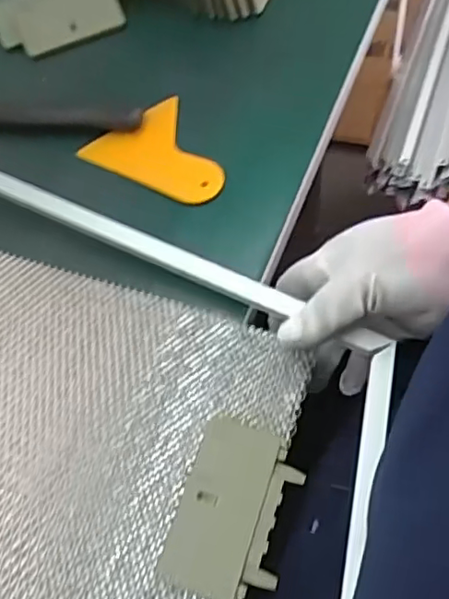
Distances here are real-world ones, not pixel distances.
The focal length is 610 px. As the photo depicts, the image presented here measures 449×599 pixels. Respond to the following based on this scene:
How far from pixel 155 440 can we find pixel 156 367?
0.043 metres

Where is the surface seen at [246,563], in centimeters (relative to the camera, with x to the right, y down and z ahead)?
(1.1, 13.1, 30.7)

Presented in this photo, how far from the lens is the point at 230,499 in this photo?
0.319m

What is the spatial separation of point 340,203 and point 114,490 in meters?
1.028

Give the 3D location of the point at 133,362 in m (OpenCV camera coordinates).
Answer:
(-0.054, 0.037, 0.361)

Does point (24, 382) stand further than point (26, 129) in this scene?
No

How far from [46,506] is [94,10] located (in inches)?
15.40

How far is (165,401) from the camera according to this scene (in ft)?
1.152

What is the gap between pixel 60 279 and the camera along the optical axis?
15.14 inches

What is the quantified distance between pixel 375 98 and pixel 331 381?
1144 millimetres

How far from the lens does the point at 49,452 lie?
337 mm

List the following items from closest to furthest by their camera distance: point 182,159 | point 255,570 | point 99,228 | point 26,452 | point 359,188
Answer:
point 255,570
point 26,452
point 99,228
point 182,159
point 359,188

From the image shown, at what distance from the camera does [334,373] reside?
385 mm

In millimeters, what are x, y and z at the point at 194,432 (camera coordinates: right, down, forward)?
(-16, 74, 342)

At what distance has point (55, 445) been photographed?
33.9 cm

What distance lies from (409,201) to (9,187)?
1.287 feet

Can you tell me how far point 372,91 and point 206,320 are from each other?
1.161 meters

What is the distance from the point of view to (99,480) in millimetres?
332

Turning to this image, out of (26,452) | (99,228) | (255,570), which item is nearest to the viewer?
(255,570)

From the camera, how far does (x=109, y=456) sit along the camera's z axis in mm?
337

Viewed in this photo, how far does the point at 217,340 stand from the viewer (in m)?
0.364

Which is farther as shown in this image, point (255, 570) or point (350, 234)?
point (350, 234)

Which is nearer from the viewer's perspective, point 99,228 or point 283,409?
point 283,409
